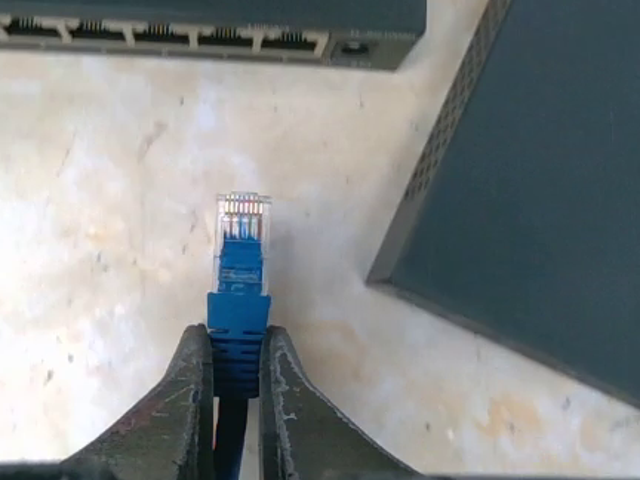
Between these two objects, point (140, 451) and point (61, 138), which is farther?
point (61, 138)

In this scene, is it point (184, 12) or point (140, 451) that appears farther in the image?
point (184, 12)

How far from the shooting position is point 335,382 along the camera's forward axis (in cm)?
15.5

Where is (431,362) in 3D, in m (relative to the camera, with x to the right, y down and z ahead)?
(0.027, 0.030, 0.159)

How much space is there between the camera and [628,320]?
0.462ft

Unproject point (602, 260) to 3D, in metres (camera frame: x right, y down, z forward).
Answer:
(0.059, 0.004, 0.141)

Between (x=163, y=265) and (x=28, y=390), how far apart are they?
43mm

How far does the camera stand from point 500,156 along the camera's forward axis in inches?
5.49

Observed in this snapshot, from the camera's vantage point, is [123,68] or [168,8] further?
[123,68]

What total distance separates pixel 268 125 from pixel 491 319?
0.069 m

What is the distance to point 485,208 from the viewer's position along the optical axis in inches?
5.43

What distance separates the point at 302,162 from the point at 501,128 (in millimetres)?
47

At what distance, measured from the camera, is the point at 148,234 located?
0.151 meters

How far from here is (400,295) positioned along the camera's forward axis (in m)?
0.144

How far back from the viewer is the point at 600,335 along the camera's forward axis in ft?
0.457

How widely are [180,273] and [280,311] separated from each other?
0.085 ft

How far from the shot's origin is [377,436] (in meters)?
0.156

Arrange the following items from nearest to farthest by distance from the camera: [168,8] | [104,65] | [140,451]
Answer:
[140,451] → [168,8] → [104,65]

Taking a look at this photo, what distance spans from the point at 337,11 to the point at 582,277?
0.077 meters

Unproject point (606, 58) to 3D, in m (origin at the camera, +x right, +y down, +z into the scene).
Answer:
(0.062, -0.039, 0.146)

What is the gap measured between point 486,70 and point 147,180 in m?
0.081

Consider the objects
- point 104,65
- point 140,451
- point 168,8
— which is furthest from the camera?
point 104,65

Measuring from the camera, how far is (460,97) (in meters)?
0.149
